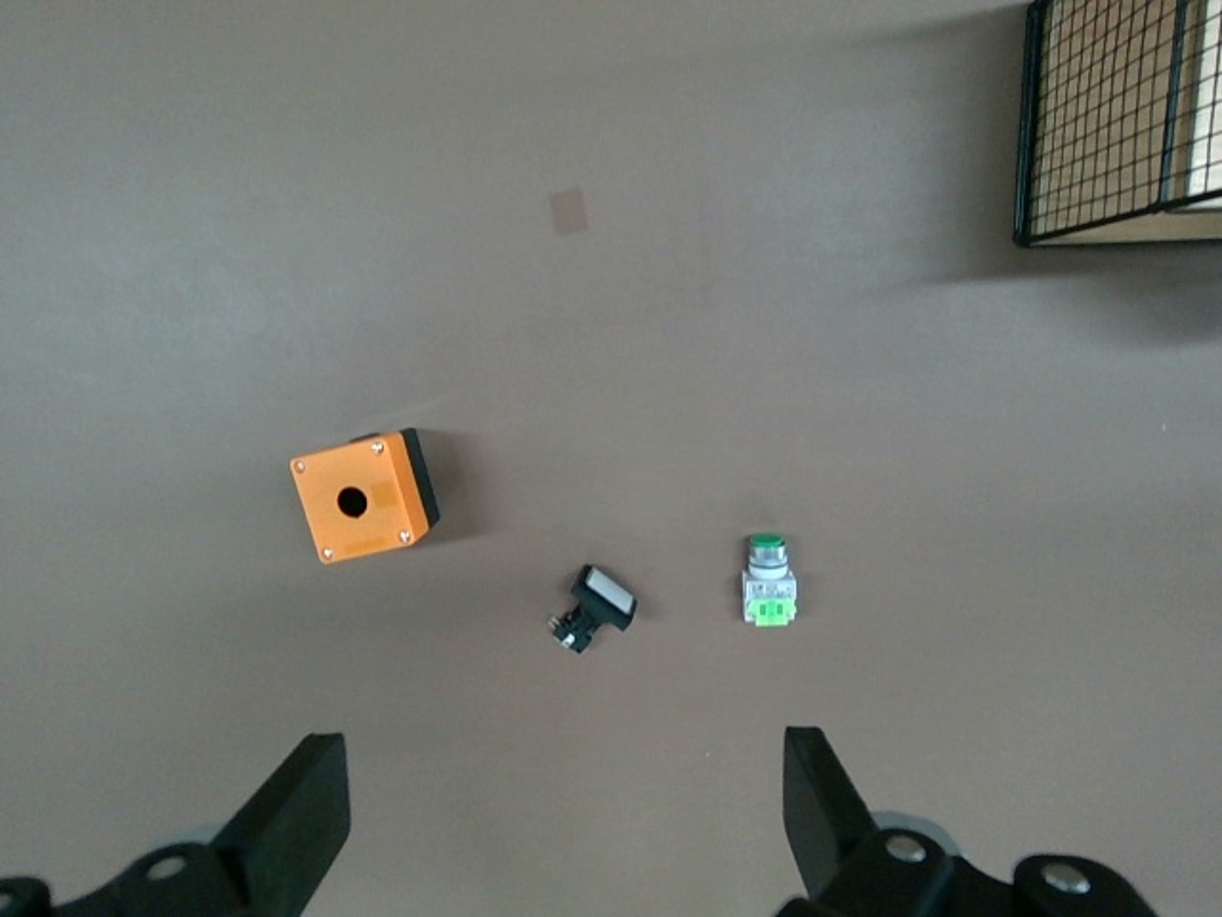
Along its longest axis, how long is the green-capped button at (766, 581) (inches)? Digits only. 2.7
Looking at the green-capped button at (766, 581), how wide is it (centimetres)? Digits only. 4.0
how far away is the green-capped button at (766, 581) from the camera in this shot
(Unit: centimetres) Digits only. 54.1
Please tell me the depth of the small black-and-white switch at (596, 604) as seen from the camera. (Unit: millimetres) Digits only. 547
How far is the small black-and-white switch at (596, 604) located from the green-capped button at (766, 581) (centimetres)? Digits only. 12.6
